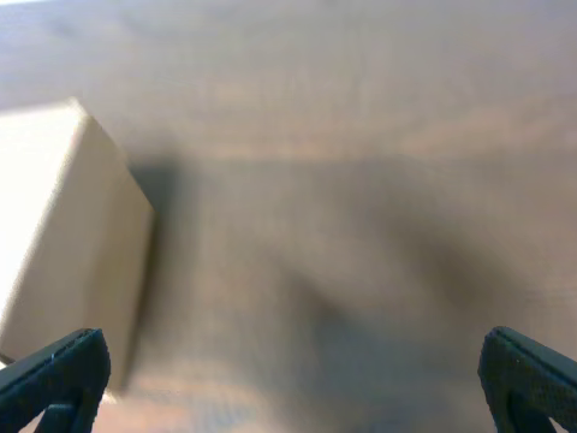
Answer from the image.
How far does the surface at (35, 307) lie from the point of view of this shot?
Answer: The surface at (35, 307) is at a depth of 0.161 m.
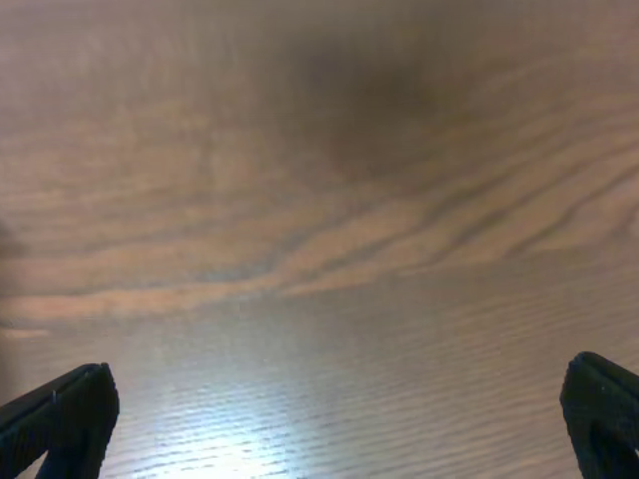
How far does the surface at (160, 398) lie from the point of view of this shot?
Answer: The surface at (160, 398) is at a depth of 0.259 m.
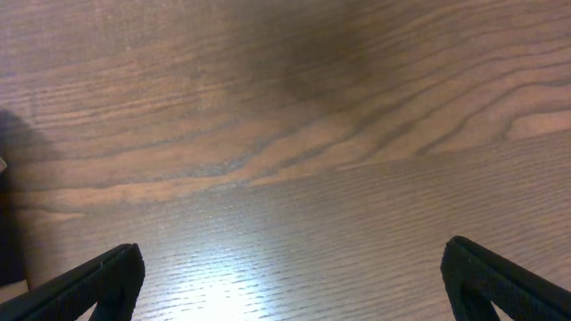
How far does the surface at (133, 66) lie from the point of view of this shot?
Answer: The surface at (133, 66) is at a depth of 0.244 m.
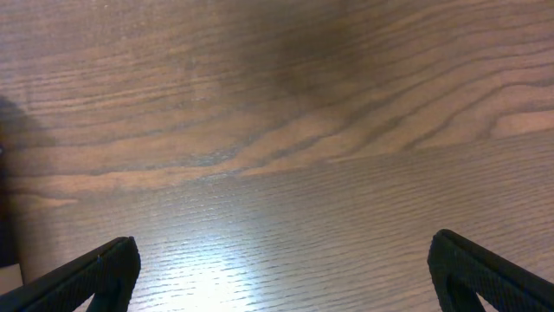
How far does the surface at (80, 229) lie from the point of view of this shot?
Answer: The surface at (80, 229) is at a depth of 0.238 m.
